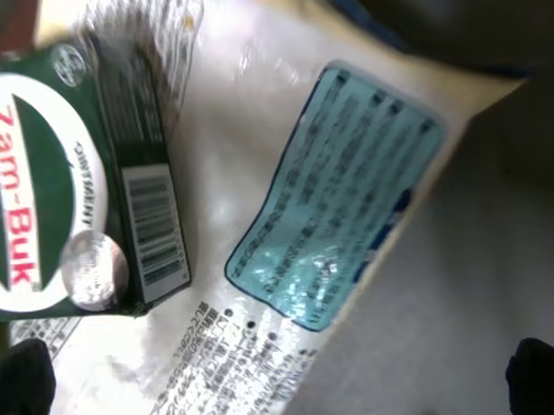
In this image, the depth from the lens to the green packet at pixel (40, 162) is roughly 10.7 cm.
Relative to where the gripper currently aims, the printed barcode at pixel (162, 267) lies 2.6 cm to the left and 0.9 cm up.
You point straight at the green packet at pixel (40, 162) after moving 5.4 cm to the left and 3.3 cm up.
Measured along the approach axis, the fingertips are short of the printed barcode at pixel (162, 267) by 2.2 cm.
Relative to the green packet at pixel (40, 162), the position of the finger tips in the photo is lower.
